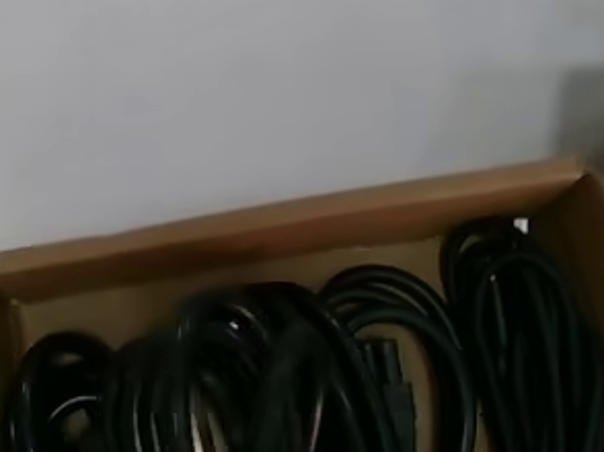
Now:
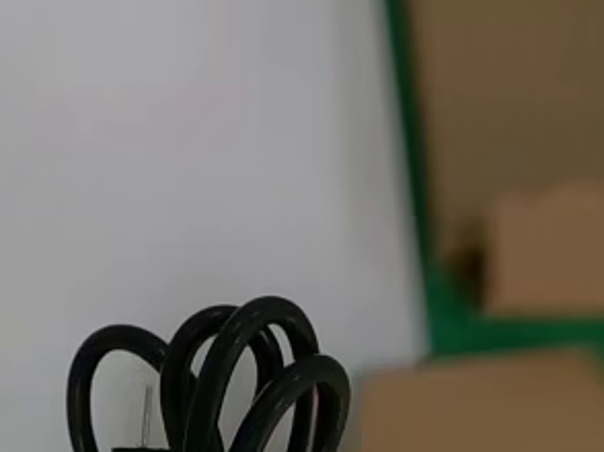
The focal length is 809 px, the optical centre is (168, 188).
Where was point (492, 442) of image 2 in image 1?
out of view
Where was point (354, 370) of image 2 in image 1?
[564, 72]
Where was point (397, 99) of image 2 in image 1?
out of view
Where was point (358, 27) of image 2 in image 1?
out of view
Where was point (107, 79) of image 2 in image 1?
out of view
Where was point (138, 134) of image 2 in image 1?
out of view
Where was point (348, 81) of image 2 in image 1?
out of view
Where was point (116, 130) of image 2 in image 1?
out of view
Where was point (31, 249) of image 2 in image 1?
out of view
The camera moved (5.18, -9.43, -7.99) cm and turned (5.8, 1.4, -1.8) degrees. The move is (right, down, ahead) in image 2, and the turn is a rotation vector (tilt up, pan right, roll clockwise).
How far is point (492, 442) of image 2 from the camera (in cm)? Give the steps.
Match in image 1: out of view, so can't triangulate
Estimated depth ≈ 34.0 cm
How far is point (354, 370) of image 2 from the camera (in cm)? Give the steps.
Match in image 1: (564, 72)
Lens distortion: small
Without the rotation = (564, 72) rotated by (-5.8, -1.4, 1.8) degrees = (539, 167)
Parallax in y = 167 - 370 = -203 px
Pixels from centre = 167 - 188 = -21 px
Depth = (focal length × move down - pixels from centre × move ahead) / parallax = (809 × (-9.43) - (-21) × (-7.99)) / (-203) = (-7628.87 - 167.79) / (-203) = -7796.66 / (-203) = 38.4 cm
